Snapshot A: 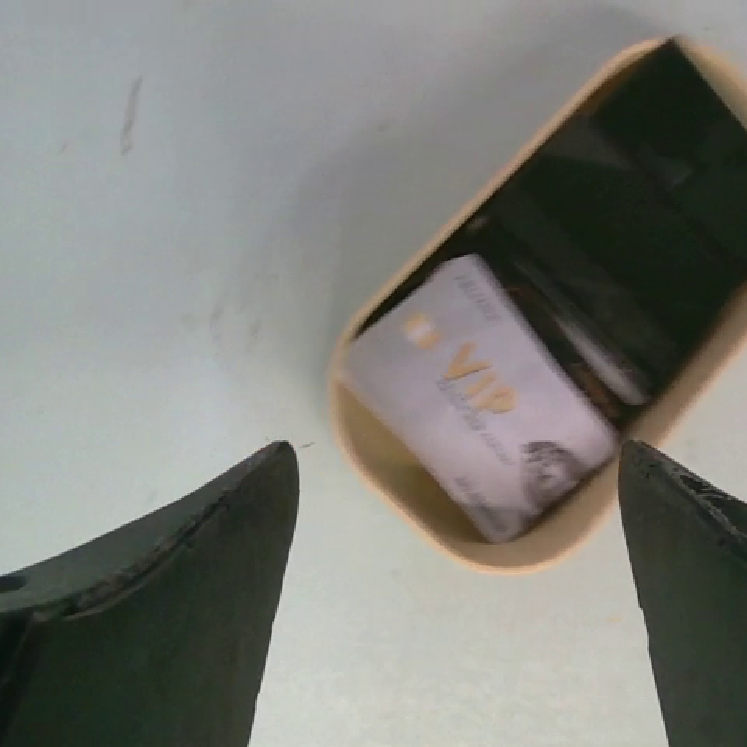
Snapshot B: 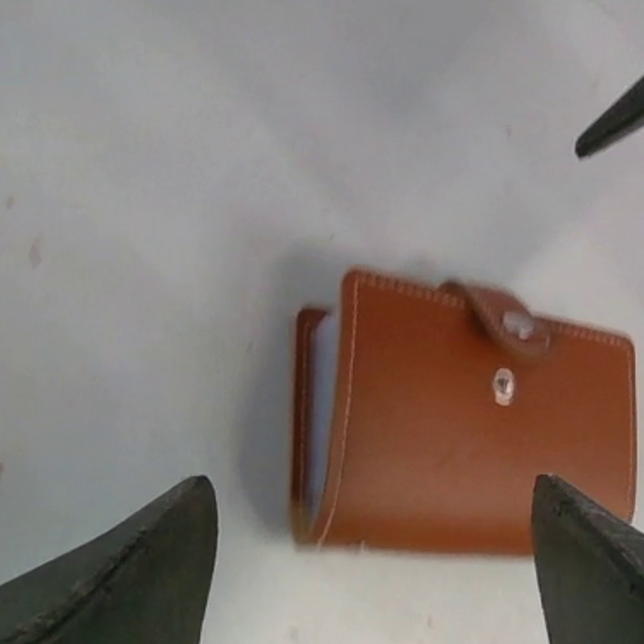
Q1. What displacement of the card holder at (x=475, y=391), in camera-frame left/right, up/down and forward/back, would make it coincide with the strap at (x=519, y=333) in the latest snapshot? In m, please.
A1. Right by 0.014 metres; up by 0.017 metres; forward by 0.004 metres.

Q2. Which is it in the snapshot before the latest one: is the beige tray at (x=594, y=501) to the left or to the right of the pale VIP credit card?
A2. Right.

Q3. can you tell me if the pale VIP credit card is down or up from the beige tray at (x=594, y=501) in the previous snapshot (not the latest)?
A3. Up.

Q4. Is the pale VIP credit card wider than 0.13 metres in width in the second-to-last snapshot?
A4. No.

